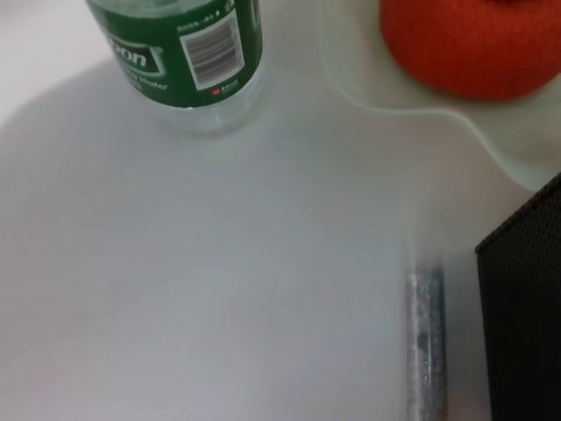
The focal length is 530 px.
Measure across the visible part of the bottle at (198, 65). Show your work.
Actual size ≈ 5.5 cm
Edges: (120, 65), (263, 65)
Size in pixels = 263 - 120 = 143 px
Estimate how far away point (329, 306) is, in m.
0.210
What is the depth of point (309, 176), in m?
0.229
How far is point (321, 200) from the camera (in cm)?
22.5
